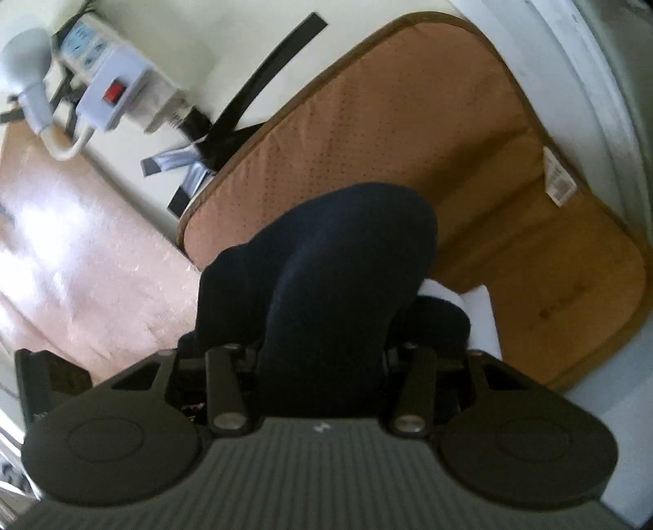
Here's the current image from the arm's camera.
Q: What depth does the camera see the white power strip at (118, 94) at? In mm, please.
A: 163 mm
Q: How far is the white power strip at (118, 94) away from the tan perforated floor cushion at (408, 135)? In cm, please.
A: 22.4 cm
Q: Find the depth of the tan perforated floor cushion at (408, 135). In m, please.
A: 0.208 m
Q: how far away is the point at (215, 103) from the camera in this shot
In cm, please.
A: 21.9 cm
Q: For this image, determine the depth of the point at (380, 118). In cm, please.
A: 20.4 cm
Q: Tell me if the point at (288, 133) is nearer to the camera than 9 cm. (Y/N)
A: N
